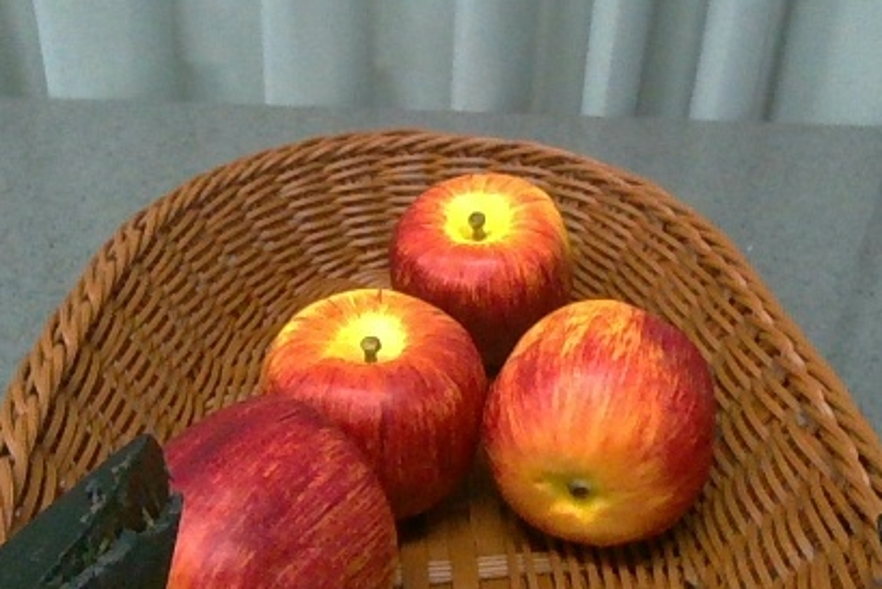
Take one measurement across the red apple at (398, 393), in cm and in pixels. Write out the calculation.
True size ≈ 6.8 cm
Edge pixels: (309, 306), (470, 462)
Size in pixels = sqrt((470 - 309)^2 + (462 - 306)^2) = 224 px
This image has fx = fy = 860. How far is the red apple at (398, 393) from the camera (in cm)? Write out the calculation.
Depth = focal length * true size / size in pixels = 860 * 6.8 / 224 = 26.1 cm
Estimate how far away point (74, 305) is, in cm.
28.2
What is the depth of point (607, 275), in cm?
36.6
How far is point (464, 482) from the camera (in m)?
0.286
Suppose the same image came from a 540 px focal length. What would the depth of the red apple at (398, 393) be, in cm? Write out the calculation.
Depth = focal length * true size / size in pixels = 540 * 6.8 / 224 = 16.4 cm
